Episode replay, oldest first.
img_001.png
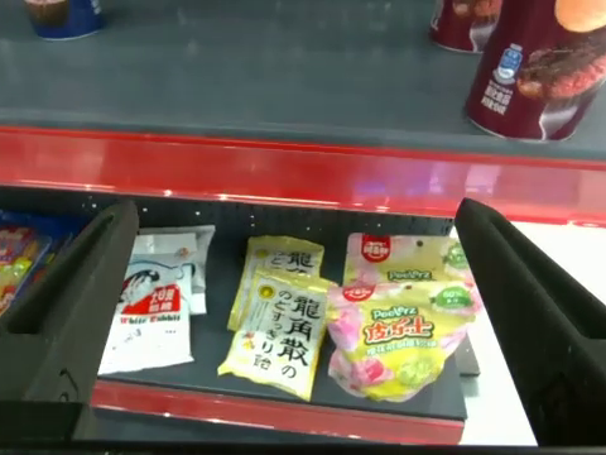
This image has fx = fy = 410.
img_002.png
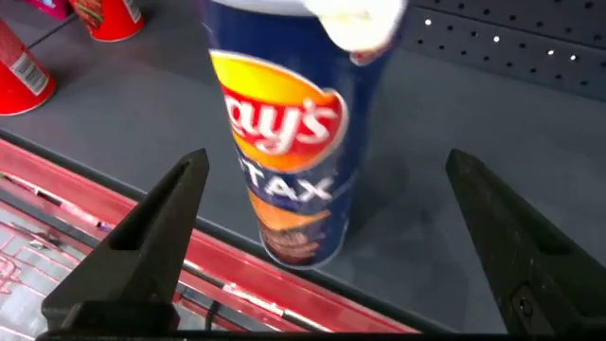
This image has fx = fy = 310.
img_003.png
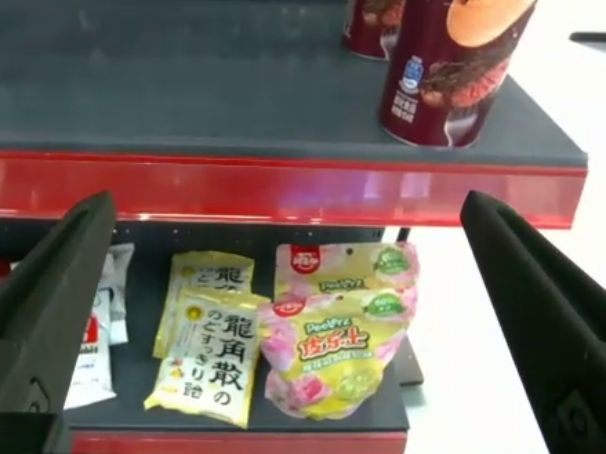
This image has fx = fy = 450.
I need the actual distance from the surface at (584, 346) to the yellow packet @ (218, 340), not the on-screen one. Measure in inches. Roughly 22.8 inches in a straight line.
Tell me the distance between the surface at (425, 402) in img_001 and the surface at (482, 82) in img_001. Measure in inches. Looks like 18.6 inches.
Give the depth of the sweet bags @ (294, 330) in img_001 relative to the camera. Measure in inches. Estimated at 24.1 inches.
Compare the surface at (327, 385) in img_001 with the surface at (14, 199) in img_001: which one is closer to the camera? The surface at (327, 385) in img_001 is the nearer one.
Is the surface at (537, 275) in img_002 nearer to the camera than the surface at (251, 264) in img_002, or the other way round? The surface at (537, 275) in img_002 is in front.
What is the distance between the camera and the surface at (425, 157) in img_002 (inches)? The surface at (425, 157) in img_002 sits about 10.9 inches away.
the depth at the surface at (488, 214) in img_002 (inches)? I'd say 3.8 inches.
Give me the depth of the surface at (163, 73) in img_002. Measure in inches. Around 13.1 inches.
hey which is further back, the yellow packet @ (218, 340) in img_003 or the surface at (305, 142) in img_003 The yellow packet @ (218, 340) in img_003 is the more distant one.
